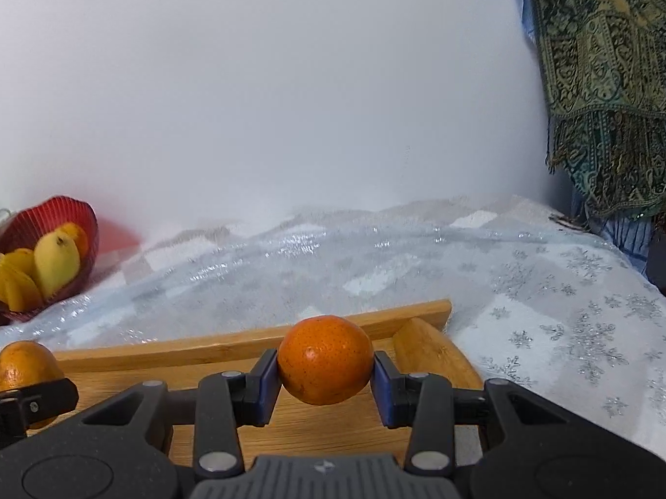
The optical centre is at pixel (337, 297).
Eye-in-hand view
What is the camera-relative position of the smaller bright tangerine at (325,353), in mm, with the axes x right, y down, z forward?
[0, 29, 122]
